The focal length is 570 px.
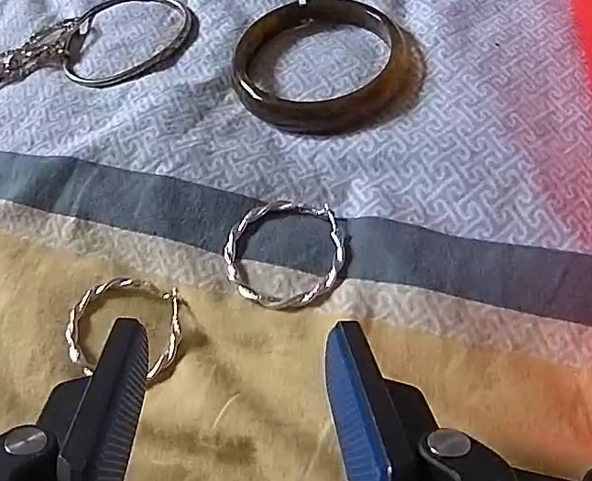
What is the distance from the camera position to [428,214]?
18.7 centimetres

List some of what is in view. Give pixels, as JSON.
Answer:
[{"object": "thin silver bangle", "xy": [126, 41]}, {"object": "twisted gold hoop", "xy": [76, 315]}, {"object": "twisted silver hoop", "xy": [285, 255]}, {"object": "chain", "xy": [5, 71]}, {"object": "dark brown bangle", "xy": [320, 66]}]

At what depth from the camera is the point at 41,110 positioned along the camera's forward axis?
0.236 m

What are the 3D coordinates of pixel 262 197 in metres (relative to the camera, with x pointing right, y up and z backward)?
(-0.012, 0.015, -0.200)

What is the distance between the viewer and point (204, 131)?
217 mm

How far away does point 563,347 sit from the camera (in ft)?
0.519

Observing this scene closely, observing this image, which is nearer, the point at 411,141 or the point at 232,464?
the point at 232,464

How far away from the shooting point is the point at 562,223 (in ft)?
0.576

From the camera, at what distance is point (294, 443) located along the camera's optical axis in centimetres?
15.7

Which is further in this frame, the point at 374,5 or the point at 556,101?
the point at 374,5

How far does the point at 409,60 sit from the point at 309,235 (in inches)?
3.46

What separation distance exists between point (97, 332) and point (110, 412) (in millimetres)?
103

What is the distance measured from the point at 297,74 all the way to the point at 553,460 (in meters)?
0.174

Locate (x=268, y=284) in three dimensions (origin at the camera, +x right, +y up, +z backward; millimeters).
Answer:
(-9, -14, -184)

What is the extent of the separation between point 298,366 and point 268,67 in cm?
12.9

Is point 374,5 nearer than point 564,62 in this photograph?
No

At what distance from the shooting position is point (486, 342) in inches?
6.41

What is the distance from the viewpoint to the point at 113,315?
0.184m
